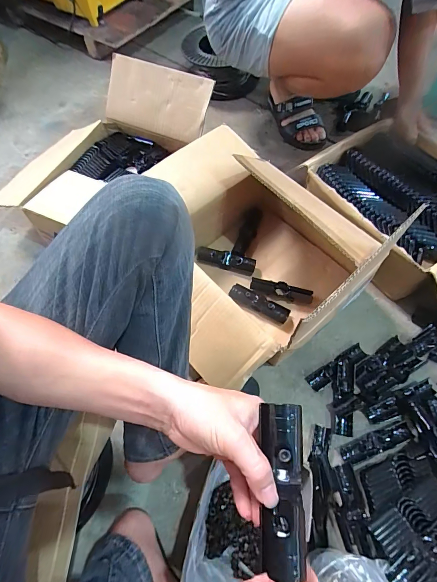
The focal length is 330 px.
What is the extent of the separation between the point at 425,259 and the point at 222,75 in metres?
0.793

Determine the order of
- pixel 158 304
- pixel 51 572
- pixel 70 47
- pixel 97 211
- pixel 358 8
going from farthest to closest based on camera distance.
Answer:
pixel 70 47 > pixel 358 8 > pixel 51 572 > pixel 158 304 > pixel 97 211

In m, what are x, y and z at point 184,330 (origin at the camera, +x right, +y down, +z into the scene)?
(-0.047, 0.054, 0.447)

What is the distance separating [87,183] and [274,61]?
1.614 feet

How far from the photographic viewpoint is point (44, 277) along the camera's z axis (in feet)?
1.229

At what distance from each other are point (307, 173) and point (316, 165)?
2.9 centimetres

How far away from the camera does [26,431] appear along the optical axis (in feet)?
1.162

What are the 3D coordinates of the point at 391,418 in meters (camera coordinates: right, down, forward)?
(0.310, 0.228, 0.582)

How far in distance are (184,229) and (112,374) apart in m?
0.176

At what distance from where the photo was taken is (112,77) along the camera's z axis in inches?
31.80

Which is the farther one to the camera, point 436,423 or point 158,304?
point 436,423

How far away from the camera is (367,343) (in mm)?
647

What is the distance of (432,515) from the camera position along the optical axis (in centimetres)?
47.3

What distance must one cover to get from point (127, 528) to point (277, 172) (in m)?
0.674

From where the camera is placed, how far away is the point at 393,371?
0.611 m

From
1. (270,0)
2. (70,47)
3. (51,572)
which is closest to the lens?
(51,572)

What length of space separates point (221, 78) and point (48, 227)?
0.702m

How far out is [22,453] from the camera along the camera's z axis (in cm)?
34.8

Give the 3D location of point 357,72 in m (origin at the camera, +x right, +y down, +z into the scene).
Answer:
(0.251, -0.395, 0.583)

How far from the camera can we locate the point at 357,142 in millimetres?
746

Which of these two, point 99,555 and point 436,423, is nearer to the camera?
point 99,555

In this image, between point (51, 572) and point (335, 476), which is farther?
point (335, 476)

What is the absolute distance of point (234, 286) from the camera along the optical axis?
0.701 meters
